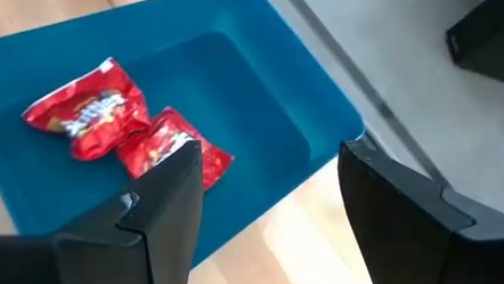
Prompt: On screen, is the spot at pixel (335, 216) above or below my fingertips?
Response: The spot at pixel (335, 216) appears below the fingertips in the picture.

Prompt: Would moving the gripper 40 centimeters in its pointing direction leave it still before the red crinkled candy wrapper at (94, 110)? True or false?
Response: False

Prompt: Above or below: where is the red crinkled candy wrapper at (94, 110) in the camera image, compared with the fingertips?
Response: The red crinkled candy wrapper at (94, 110) appears above the fingertips in the camera image.

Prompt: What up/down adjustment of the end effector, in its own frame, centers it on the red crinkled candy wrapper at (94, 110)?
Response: Move the gripper 5.3 centimeters down.

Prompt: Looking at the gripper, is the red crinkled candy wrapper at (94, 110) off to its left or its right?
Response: Confirmed: left.

